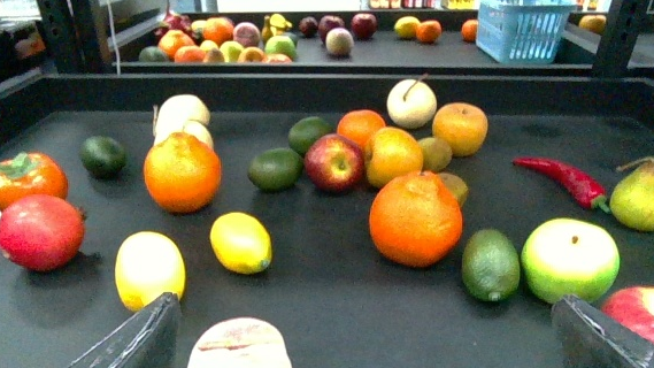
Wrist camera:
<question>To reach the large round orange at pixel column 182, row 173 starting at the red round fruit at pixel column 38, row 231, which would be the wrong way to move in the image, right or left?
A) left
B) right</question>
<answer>A) left</answer>
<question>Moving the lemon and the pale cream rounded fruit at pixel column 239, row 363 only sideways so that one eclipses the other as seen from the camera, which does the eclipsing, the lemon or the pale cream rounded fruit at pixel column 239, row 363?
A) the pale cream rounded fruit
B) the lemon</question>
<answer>A) the pale cream rounded fruit</answer>
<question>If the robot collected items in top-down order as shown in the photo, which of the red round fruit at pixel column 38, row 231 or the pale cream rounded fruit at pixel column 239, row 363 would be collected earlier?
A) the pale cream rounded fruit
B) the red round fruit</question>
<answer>B) the red round fruit</answer>
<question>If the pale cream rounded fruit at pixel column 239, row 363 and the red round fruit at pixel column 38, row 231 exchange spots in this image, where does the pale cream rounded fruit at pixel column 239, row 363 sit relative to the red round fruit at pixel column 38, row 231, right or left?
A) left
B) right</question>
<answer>A) left</answer>
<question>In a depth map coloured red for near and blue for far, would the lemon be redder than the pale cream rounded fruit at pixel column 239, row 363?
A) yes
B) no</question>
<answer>B) no</answer>
